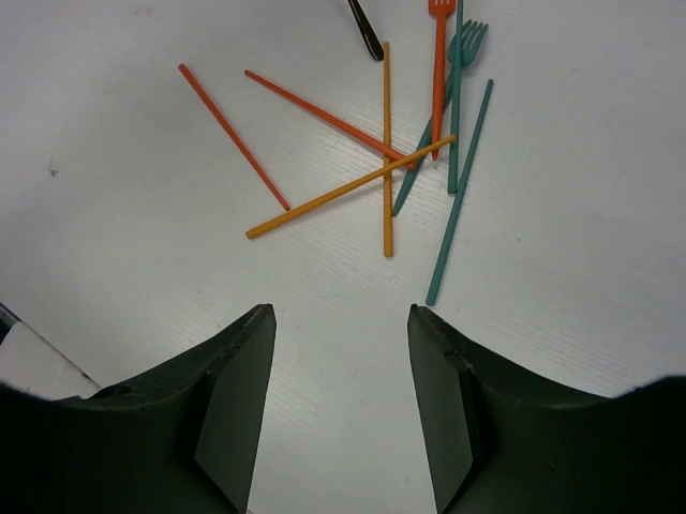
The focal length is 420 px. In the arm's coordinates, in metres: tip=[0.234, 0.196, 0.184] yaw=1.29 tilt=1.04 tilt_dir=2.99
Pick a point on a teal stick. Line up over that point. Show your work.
Teal stick: at (461, 193)
Spot straight below the gripper: (394, 322)
Gap right in the image ≈ 0.055 m
Gap up in the image ≈ 0.098 m
Image right, in the arm's axes = (cos(yaw), sin(yaw)) = (cos(1.29), sin(1.29)) = (0.277, 0.961)
Image up, in the arm's axes = (-sin(yaw), cos(yaw)) = (-0.961, 0.277)
Move = gap right * image right + gap up * image up = 0.055 * (0.277, 0.961) + 0.098 * (-0.961, 0.277) = (-0.079, 0.080) m
Goal = tip + move = (0.234, 0.196) + (-0.079, 0.080) = (0.155, 0.276) m
Length of the move = sqrt((-0.079)^2 + 0.080^2) = 0.112 m
Lined up already (within 0.02 m)? 0.112 >= 0.02, so no
